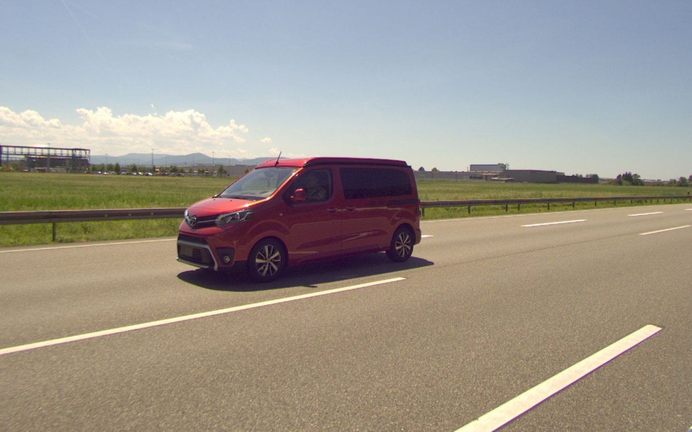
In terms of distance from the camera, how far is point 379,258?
32.6 ft

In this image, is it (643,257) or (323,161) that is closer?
(323,161)

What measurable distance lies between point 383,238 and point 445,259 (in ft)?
4.81

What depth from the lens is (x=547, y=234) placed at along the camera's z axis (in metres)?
15.1

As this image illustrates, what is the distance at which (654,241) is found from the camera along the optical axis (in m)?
13.5

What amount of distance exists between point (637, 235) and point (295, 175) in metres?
11.1

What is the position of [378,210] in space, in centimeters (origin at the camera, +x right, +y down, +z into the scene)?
(60, -10, 921)

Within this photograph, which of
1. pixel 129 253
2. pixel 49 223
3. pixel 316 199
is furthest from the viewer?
pixel 49 223

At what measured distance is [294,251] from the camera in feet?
25.9

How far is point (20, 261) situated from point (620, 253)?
1235 centimetres

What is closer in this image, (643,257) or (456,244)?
(643,257)

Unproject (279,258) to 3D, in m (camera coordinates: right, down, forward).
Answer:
(-1.04, 0.62, 7.60)

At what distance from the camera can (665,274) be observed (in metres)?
8.66

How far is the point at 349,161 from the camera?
8869 millimetres

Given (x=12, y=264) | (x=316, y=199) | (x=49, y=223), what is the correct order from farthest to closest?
1. (x=49, y=223)
2. (x=12, y=264)
3. (x=316, y=199)

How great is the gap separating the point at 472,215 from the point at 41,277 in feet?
66.8

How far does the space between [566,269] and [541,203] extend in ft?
92.8

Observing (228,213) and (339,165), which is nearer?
(228,213)

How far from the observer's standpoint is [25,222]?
12.0 meters

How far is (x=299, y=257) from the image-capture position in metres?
7.95

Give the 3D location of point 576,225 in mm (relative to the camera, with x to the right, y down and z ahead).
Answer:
(8316, 312, 18447)

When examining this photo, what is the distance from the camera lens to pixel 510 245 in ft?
40.7

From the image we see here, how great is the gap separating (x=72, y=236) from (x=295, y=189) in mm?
7706
